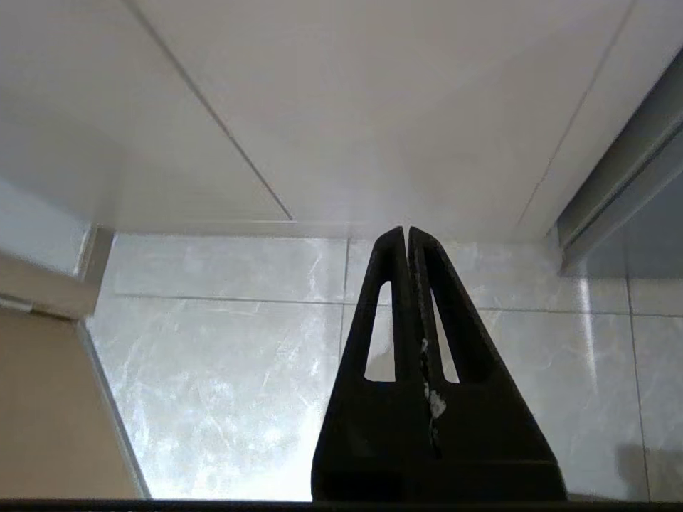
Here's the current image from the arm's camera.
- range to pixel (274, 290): 1001 mm
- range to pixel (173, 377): 1020 mm
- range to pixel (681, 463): 786 mm
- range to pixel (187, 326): 1052 mm
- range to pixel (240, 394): 986 mm
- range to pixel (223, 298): 1030 mm
